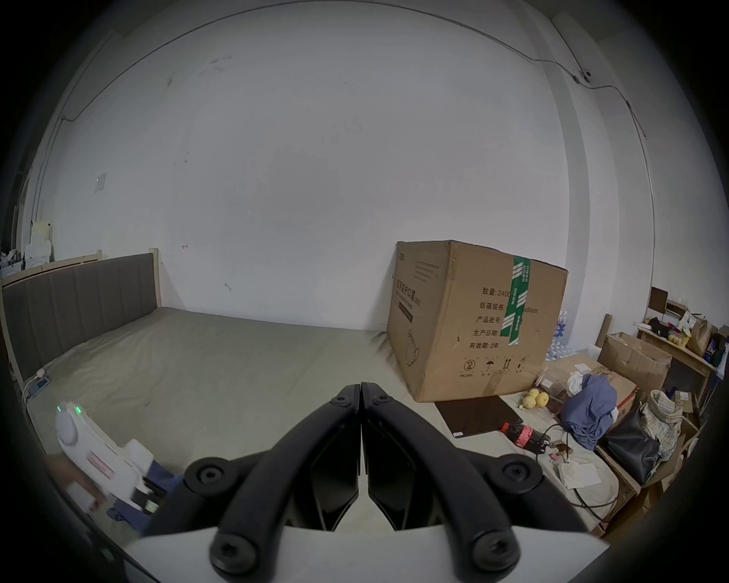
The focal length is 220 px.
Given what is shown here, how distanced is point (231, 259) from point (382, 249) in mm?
835

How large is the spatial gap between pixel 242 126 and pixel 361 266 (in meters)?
1.113

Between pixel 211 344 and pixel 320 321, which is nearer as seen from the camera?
pixel 211 344

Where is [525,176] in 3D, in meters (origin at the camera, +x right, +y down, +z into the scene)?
(1.083, -0.779, 1.052)

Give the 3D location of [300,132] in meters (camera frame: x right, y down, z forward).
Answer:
(-0.347, -0.866, 0.929)

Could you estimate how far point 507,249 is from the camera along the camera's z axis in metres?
1.164

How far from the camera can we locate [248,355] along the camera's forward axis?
2.429ft

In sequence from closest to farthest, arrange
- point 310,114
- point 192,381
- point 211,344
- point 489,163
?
point 192,381 → point 211,344 → point 310,114 → point 489,163

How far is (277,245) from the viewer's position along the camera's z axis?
1058 mm

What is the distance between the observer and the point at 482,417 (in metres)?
0.532

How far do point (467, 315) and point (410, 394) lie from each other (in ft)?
1.056

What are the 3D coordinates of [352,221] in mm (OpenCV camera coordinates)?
(-64, -364, 1066)

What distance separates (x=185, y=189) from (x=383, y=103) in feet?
4.187

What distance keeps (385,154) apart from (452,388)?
1121mm

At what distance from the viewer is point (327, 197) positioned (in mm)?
1028

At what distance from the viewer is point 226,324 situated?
0.975 meters

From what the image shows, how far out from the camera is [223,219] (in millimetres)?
994

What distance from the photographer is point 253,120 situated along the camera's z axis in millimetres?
876

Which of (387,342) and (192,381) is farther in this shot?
(387,342)

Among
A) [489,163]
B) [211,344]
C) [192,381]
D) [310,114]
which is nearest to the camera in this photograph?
[192,381]

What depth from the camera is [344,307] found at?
3.804ft

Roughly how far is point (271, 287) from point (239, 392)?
26.31 inches

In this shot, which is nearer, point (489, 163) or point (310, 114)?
point (310, 114)
